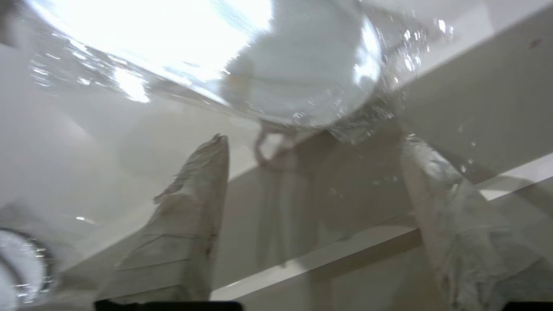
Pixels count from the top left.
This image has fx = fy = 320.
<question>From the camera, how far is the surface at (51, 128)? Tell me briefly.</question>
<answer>Roughly 34.1 cm from the viewpoint.</answer>
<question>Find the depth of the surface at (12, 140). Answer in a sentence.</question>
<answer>The surface at (12, 140) sits about 35.4 cm away.</answer>
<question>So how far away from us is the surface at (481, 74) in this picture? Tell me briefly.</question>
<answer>23.6 cm from the camera.</answer>
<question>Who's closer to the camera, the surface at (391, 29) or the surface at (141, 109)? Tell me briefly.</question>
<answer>The surface at (391, 29).</answer>
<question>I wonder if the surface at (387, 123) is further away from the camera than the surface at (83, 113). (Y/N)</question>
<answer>N</answer>
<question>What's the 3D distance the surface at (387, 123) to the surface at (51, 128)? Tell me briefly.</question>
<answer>Somewhere around 33.9 cm.</answer>
